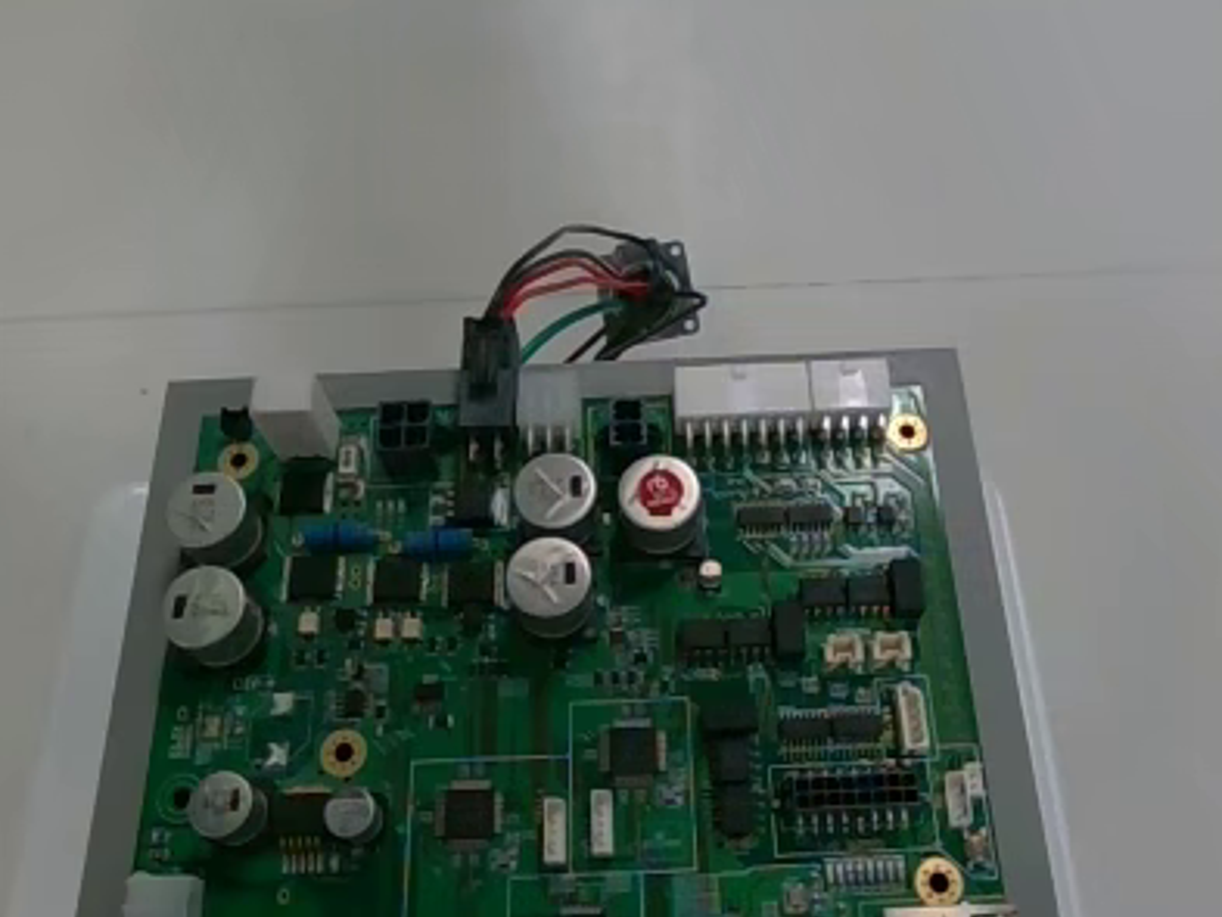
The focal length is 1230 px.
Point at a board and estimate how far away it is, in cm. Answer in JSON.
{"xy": [778, 769], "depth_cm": 24.9}
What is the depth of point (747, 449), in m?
0.283
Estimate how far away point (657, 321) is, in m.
0.415
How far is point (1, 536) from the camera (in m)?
0.433
